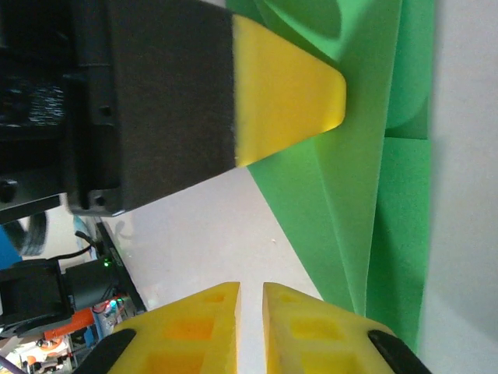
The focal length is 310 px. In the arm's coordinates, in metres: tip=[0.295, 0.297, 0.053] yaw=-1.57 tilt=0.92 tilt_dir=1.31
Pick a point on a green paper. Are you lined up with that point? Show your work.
Green paper: at (400, 241)
Where the gripper would land if it went straight down: (336, 256)
Error right in the image ≈ 0.023 m
Error up in the image ≈ 0.015 m
Image right, in the arm's axes = (cos(yaw), sin(yaw)) = (cos(-1.57), sin(-1.57)) = (0.001, -1.000)
Image up, in the arm's axes = (-sin(yaw), cos(yaw)) = (1.000, 0.001)
Move = error right · image right + error up · image up = 0.023 · (0.001, -1.000) + 0.015 · (1.000, 0.001) = (0.015, -0.023) m
Goal = tip + move = (0.295, 0.297) + (0.015, -0.023) = (0.310, 0.274) m
Length of the move = √(0.015² + (-0.023)²) = 0.027 m
Lined up (within 0.02 m)? 0.027 ≥ 0.02, so no
